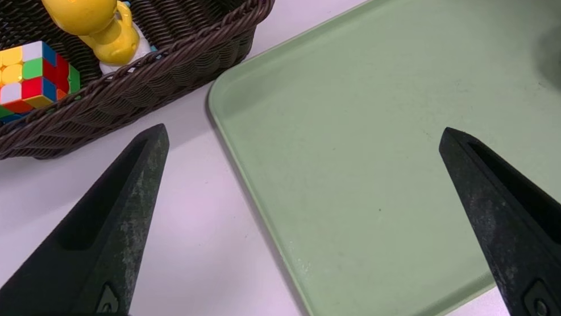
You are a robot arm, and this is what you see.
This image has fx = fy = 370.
Depth of the yellow duck toy at <83, 4> minus depth of the point at <69, 311>?
[A] 0.104 metres
[B] 0.054 metres
[C] 0.202 metres
Answer: C
Please report the distance between the lens and the puzzle cube at <26, 81>.
[A] 0.204 metres
[B] 0.440 metres
[C] 0.646 metres
[D] 0.300 metres
Answer: D
From the camera's point of view, which is nearer: the point at <458, 186> or the pale green tray at <396, 113>?
[A] the pale green tray at <396, 113>
[B] the point at <458, 186>
Answer: B
